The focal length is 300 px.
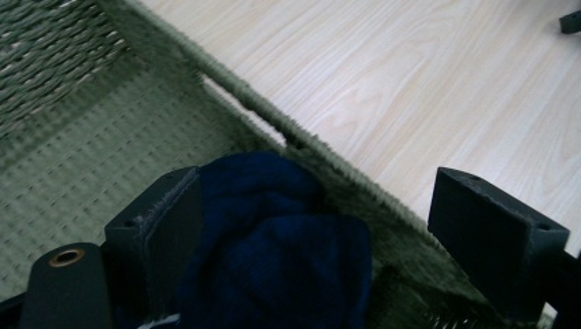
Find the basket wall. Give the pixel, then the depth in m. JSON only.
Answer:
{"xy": [329, 165], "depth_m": 0.150}

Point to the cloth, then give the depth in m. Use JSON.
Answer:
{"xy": [288, 247], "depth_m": 0.147}

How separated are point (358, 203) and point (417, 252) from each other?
4.1 cm

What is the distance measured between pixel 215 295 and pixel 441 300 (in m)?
0.148

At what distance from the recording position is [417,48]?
320 millimetres

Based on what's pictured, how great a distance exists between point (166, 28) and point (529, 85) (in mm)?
346

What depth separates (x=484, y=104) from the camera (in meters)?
0.296

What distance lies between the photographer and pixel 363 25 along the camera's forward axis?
332 millimetres

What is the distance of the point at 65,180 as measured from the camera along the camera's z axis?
0.262 metres

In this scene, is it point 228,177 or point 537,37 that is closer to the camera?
point 228,177

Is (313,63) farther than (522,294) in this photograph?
Yes

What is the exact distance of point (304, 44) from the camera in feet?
1.055

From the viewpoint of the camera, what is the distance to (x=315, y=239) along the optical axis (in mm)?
154

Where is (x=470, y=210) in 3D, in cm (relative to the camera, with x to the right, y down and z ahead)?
(4.8, 1.2, 7.9)

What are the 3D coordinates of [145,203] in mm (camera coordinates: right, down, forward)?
(-34, 9, 71)

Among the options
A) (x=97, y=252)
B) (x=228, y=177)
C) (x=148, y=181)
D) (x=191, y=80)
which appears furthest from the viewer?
(x=148, y=181)

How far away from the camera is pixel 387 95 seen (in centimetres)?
29.8

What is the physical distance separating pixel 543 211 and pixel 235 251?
27.3cm

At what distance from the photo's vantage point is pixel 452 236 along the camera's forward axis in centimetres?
8.5
